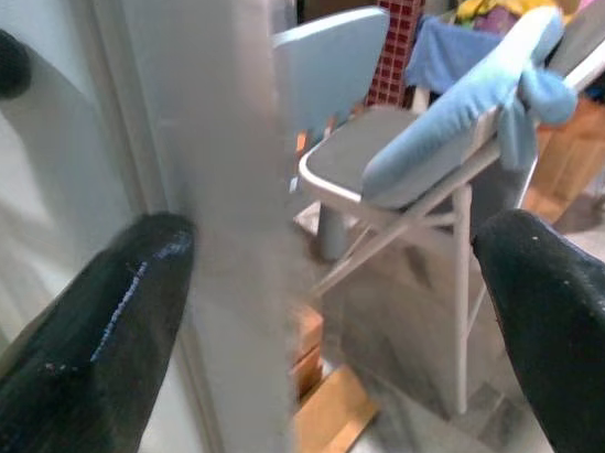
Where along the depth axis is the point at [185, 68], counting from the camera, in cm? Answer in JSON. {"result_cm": 8.8}
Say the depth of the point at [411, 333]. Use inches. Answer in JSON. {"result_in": 40.0}
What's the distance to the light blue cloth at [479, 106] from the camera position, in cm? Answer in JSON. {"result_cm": 53.2}
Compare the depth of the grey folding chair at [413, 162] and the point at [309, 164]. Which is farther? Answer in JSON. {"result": "point at [309, 164]"}
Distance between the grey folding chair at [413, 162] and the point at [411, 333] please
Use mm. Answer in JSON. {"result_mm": 536}
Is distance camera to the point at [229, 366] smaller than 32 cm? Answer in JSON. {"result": true}
